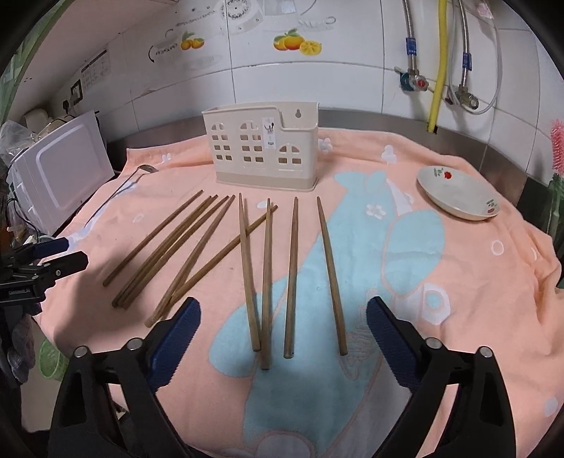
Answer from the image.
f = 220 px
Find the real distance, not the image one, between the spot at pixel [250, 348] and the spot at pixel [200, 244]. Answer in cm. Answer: 14.8 cm
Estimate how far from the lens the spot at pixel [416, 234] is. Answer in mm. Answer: 260 mm
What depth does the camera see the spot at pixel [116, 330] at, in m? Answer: 0.174 m
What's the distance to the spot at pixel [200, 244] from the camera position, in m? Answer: 0.262 m
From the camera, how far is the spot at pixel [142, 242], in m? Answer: 0.277 m
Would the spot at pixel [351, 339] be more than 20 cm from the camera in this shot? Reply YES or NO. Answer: NO
